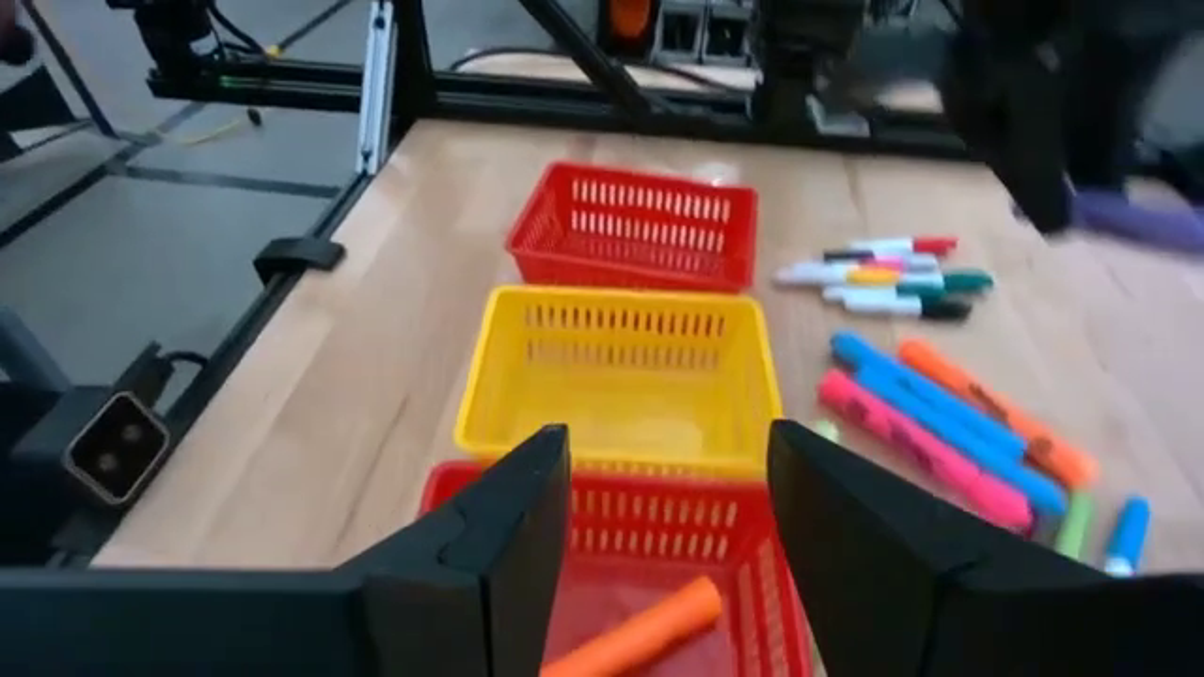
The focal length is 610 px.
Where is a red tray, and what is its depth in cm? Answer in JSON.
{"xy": [663, 529], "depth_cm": 27.9}
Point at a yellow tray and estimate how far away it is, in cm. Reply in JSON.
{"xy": [636, 365], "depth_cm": 37.3}
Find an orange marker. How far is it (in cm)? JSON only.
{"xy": [1056, 457], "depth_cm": 32.9}
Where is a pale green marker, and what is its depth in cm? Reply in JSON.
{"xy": [1080, 519], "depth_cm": 30.2}
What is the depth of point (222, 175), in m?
2.04
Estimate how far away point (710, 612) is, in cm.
26.0
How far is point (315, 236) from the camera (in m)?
0.47
